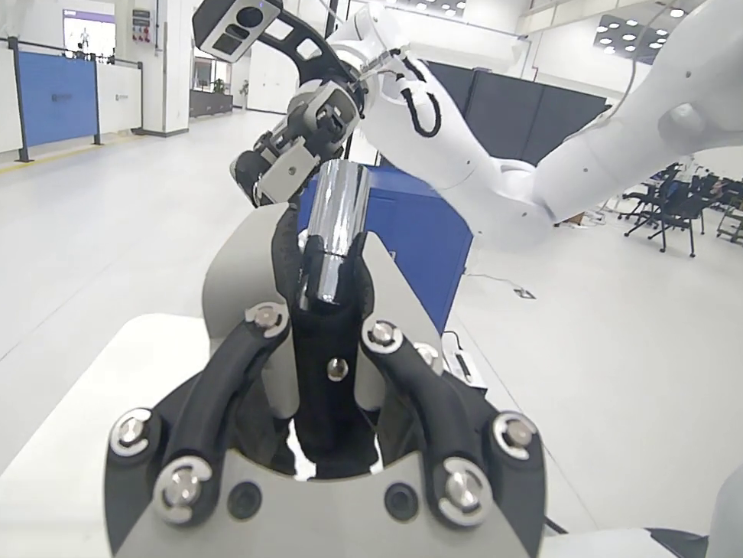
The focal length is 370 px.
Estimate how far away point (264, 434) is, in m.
0.09
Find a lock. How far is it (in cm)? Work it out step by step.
Pixel: (341, 208)
Edge pixels: (318, 297), (350, 162)
Size in pixels = √((350 - 318)² + (297 - 162)²) = 139 px
True size ≈ 4.6 cm
Depth = focal length × true size / size in pixels = 370 × 4.6 / 139 = 12.2 cm
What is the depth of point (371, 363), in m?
0.09
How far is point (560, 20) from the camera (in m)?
6.29
